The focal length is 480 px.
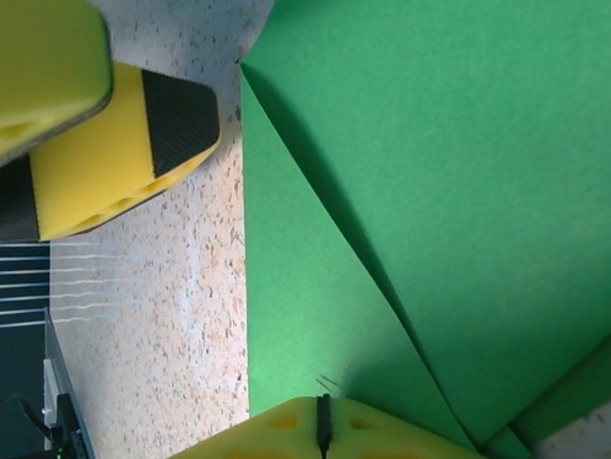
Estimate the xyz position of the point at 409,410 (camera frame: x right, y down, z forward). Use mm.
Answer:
(18, 31, 80)

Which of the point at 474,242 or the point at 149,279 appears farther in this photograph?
the point at 149,279

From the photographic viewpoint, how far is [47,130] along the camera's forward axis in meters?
0.07

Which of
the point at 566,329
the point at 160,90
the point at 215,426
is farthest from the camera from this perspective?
the point at 215,426

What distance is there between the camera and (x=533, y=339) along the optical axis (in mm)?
62

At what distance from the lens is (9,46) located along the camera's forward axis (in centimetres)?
6.4

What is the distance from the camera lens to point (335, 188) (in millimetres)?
93

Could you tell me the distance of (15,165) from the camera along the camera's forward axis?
0.450ft

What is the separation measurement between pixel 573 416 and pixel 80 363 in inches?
17.29

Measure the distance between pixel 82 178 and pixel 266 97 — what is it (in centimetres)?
5.8

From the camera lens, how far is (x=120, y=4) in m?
0.28

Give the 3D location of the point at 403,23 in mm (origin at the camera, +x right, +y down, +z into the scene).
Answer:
(16, -33, 78)

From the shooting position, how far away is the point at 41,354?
0.66 metres

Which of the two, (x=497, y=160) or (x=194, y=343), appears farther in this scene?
(x=194, y=343)

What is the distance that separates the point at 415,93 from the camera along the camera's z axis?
0.08m

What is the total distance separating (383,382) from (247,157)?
0.07m

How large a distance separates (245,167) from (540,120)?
0.272ft

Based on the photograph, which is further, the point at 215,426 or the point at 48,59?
the point at 215,426

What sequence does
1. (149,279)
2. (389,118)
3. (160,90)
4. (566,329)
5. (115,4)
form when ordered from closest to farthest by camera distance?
(566,329) → (389,118) → (160,90) → (149,279) → (115,4)

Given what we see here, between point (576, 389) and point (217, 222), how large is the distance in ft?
0.40

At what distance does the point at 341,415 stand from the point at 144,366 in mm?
185

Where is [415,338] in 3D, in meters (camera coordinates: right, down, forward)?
(0.018, 0.018, 0.078)

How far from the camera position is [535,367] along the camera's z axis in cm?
6.2
